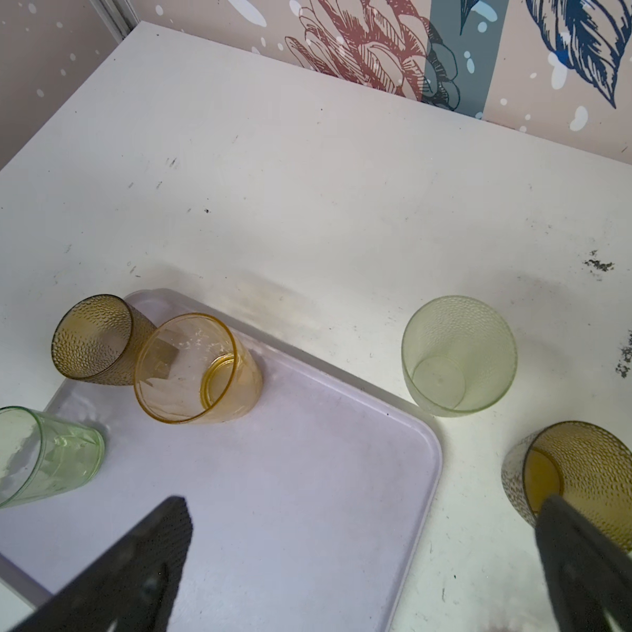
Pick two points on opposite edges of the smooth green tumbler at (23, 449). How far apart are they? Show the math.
Physical span: about 7.4 cm
Edge pixels: (14, 406), (35, 499)
Span in the image = sqrt((35 - 14)^2 + (499 - 406)^2) = 95 px
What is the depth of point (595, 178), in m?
0.420
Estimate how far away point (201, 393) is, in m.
0.358
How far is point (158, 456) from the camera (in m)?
0.347
